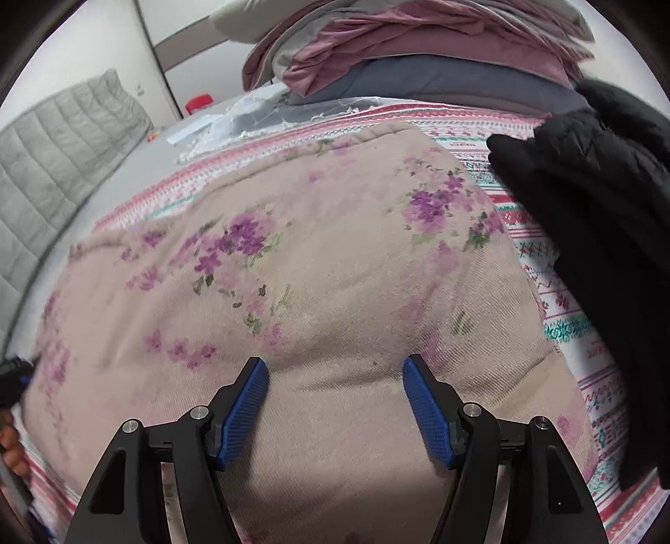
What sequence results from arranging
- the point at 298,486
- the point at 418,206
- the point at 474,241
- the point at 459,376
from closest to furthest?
the point at 298,486 < the point at 459,376 < the point at 474,241 < the point at 418,206

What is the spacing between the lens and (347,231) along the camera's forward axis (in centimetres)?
13.9

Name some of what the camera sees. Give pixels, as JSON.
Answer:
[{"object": "grey headboard", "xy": [50, 159]}, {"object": "black jacket", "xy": [599, 234]}]

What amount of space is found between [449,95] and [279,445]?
0.633m

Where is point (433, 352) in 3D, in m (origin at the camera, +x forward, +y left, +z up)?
(0.103, -0.041, -0.026)

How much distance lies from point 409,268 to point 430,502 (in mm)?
101

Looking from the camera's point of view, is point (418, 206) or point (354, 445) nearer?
point (354, 445)

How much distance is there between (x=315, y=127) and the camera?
399 mm

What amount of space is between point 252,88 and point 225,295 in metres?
0.609

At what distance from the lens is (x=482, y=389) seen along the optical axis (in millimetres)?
89

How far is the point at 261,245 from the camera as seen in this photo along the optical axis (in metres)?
0.151

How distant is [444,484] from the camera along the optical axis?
0.065 metres

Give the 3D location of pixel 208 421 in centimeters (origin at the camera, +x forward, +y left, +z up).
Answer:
(6.7, 4.1, -4.1)

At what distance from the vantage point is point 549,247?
0.565 ft

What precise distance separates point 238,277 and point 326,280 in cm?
5.5

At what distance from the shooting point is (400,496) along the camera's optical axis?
0.222 feet

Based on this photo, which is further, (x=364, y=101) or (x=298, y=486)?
(x=364, y=101)

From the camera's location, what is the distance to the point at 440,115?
1.171ft
